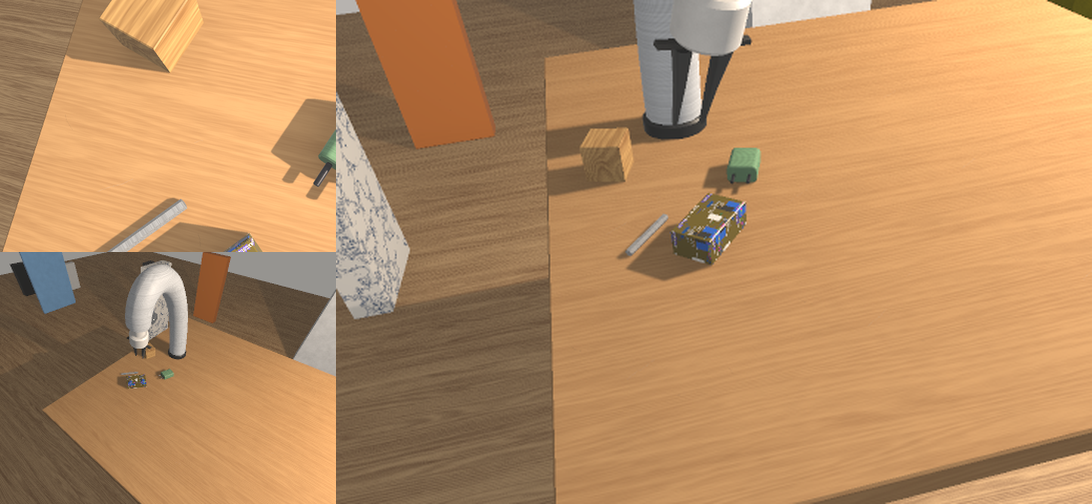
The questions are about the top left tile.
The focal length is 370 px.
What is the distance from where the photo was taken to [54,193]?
0.972ft

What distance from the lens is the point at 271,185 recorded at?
0.845 ft

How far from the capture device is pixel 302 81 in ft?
0.870

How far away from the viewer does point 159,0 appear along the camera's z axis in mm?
250

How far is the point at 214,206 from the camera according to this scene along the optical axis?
265 millimetres

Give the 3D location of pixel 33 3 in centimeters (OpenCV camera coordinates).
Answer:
(-48.7, -44.6, 135.0)

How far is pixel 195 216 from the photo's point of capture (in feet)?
0.875

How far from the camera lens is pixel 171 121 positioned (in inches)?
11.19

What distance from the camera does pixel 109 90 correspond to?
0.302 meters

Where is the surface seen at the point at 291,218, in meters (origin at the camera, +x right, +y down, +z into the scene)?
(0.086, 0.064, 0.251)

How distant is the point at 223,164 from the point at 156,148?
0.174 ft

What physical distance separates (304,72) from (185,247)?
0.155 meters

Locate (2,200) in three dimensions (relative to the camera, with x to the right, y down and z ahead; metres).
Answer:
(-0.530, 0.240, 1.231)

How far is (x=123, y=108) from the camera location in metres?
0.296
